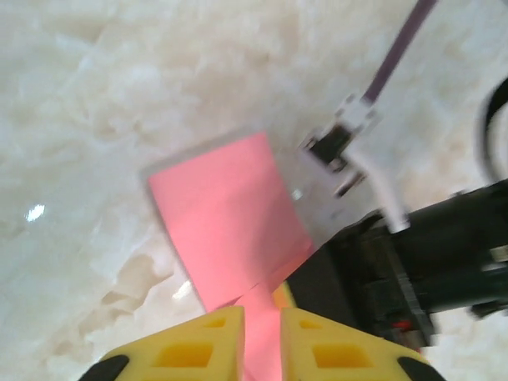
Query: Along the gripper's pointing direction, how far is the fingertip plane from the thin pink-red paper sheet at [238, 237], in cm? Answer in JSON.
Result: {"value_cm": 13.7}
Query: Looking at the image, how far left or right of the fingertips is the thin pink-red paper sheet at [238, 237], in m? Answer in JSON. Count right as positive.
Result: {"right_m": -0.018}
